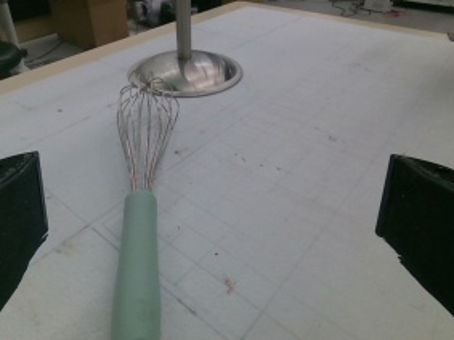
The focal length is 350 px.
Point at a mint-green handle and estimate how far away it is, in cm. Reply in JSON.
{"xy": [137, 283], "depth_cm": 18.4}
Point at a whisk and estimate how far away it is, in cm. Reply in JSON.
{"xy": [146, 108], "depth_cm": 38.8}
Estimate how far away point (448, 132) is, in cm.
33.2
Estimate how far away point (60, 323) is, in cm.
19.1
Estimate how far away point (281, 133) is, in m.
0.338
